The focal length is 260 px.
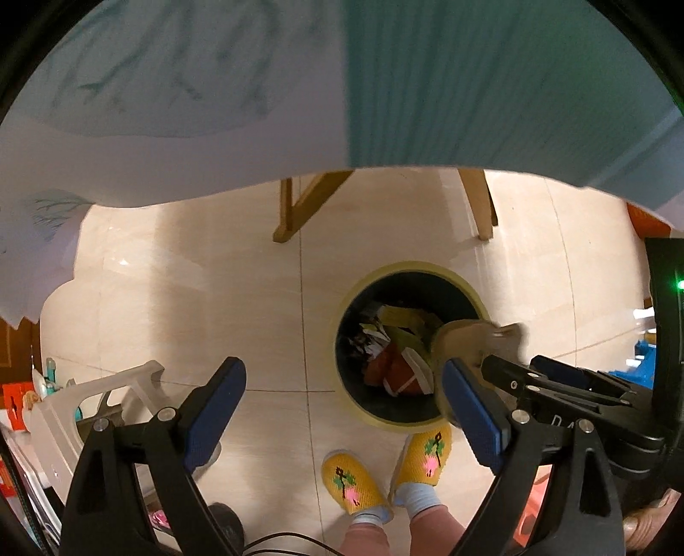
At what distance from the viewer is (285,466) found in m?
0.527

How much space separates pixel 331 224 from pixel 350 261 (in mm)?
102

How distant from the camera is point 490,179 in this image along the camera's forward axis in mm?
599

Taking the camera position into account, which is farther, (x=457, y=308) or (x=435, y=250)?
(x=435, y=250)

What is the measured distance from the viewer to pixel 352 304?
346 mm

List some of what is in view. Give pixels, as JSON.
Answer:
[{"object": "cup", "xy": [462, 342]}]

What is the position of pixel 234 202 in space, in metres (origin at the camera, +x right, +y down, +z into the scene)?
(-0.284, -0.232, 0.631)

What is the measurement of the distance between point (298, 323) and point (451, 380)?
19.28 inches

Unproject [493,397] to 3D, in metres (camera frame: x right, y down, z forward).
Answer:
(0.057, 0.040, 0.080)

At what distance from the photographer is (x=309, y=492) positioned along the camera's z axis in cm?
51.1

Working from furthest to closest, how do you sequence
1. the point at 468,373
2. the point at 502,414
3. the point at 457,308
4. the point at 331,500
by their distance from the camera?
the point at 331,500 > the point at 457,308 > the point at 468,373 > the point at 502,414

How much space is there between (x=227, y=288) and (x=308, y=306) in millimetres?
207

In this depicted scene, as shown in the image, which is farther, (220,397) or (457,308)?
(457,308)

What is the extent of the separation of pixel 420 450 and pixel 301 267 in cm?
48.8

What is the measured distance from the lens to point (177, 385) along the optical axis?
1.872 feet

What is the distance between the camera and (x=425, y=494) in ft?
1.323

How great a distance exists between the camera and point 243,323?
0.583 meters

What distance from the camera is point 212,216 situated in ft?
2.066
